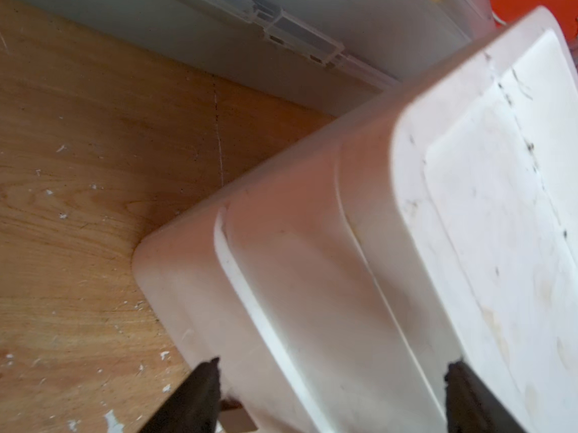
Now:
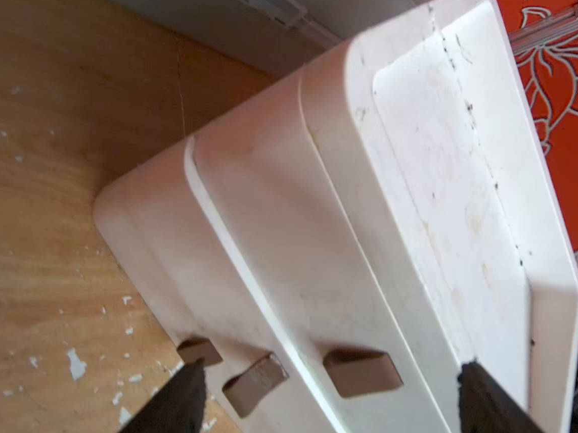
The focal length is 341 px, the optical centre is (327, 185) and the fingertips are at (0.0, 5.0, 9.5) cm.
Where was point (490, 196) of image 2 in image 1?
[559, 249]
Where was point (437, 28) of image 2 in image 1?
[496, 76]
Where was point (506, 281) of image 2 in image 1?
out of view
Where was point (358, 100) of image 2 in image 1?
[408, 191]
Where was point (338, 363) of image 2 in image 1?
out of view
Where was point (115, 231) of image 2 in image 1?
[151, 288]
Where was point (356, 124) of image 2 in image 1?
[406, 222]
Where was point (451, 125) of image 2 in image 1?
[512, 175]
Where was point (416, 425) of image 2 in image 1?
out of view
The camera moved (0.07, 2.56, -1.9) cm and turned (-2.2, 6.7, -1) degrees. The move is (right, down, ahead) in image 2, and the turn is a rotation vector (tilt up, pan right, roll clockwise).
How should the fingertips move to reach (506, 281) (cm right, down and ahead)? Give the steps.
In image 1: out of view, so can't triangulate
Depth ≈ 25.7 cm
Right of the camera ≈ 13.6 cm
Down from the camera ≈ 6.8 cm
Offset = (right, down, depth) - fingertips = (13.6, 6.8, 25.7) - (0.0, 5.0, 9.5) = (13.6, 1.8, 16.2) cm
Between the fingers? no
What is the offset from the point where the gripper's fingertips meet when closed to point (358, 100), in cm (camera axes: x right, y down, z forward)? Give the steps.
In image 1: (408, 191)
Lens distortion: small
Without the rotation = (408, 191) rotated by (2.2, -6.7, 1) degrees = (367, 179)
Disparity in y = 179 - 100 = 79 px
Pixels from centre = 179 - 185 = -6 px
Depth = (focal length * move down - pixels from centre * move ahead) / disparity = (341 * 2.56 - (-6) * (-1.9)) / 79 = (872.96 - 11.4) / 79 = 861.56 / 79 = 10.9 cm
Right of the camera ≈ 1.0 cm
Down from the camera ≈ -2.5 cm
Offset = (right, down, depth) - fingertips = (1.0, -2.5, 10.9) - (0.0, 5.0, 9.5) = (1.0, -7.5, 1.4) cm
Between the fingers? no
